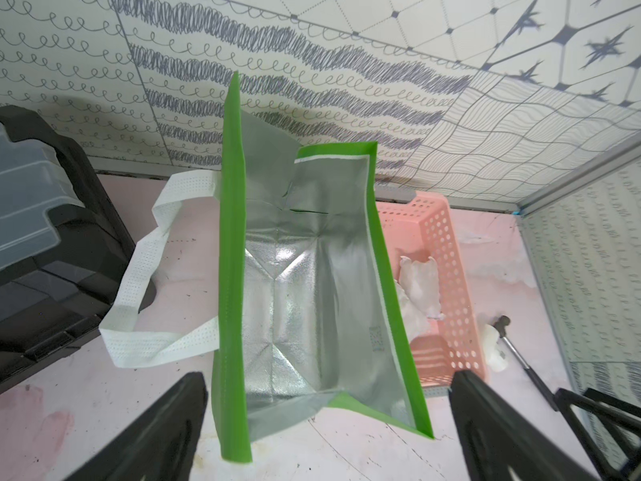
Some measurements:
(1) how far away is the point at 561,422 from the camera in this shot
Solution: 0.478 m
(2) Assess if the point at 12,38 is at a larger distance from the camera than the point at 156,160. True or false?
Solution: false
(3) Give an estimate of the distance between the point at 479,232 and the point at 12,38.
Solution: 0.760 m
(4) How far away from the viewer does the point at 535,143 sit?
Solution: 0.472 m
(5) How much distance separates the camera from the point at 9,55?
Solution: 0.303 m
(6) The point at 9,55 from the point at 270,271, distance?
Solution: 0.381 m
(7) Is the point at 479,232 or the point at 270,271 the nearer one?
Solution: the point at 270,271
